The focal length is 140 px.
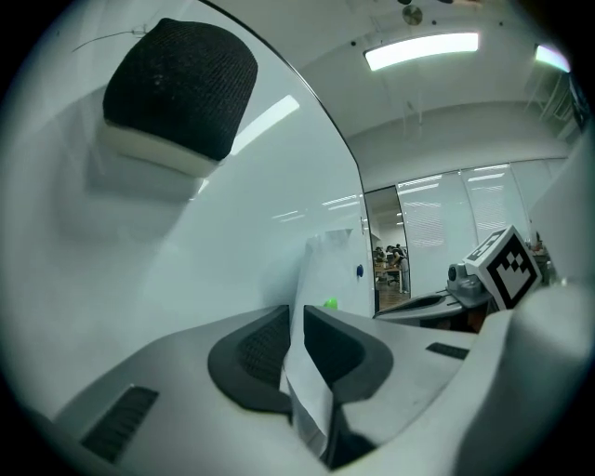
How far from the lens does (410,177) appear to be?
6.163ft

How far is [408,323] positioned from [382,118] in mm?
3283

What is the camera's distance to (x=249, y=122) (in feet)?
0.320

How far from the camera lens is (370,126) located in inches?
83.65

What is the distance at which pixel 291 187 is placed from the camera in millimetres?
136

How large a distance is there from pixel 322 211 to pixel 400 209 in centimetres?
258.7

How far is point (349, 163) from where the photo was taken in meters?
0.418

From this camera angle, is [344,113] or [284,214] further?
[344,113]

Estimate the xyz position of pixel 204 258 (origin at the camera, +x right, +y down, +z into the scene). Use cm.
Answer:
(-4.8, 1.1, 6.5)

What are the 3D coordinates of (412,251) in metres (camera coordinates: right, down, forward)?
(1.855, 0.210, 1.898)

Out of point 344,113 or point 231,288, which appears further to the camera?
point 344,113

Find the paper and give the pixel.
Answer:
(311,386)

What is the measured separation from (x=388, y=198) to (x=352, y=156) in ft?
7.510

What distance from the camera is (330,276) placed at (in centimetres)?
18.0

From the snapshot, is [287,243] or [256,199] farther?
[287,243]

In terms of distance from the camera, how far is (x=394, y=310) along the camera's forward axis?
0.144 meters

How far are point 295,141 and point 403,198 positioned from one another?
2.622 m

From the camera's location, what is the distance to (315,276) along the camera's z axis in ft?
0.490
